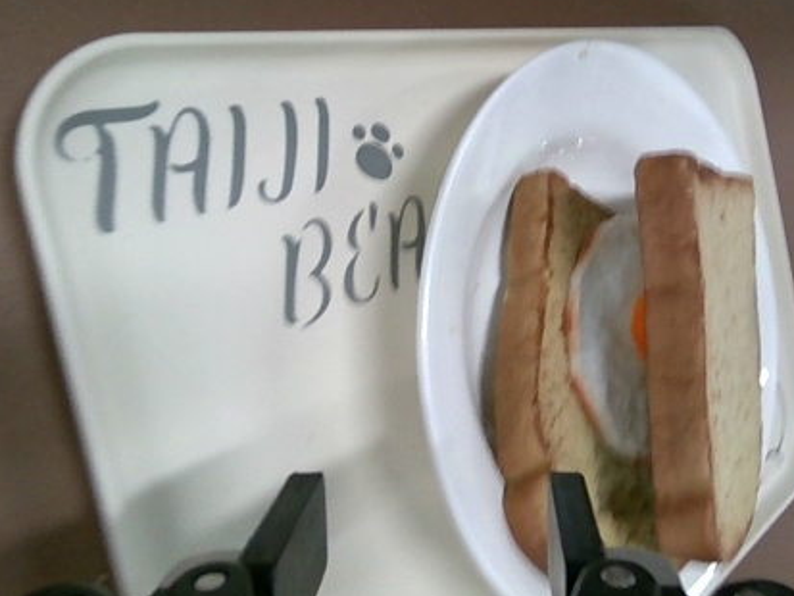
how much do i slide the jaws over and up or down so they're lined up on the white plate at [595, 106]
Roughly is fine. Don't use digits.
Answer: six centimetres to the right / ten centimetres up
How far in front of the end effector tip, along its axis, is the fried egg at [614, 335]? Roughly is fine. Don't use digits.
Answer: ten centimetres
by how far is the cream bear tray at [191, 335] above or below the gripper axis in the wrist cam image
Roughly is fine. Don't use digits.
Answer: three centimetres up
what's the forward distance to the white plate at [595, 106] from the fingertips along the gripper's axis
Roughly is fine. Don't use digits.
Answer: fifteen centimetres
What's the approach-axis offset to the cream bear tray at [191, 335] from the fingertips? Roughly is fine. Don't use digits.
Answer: four centimetres
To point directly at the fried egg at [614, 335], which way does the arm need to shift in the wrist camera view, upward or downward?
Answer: up
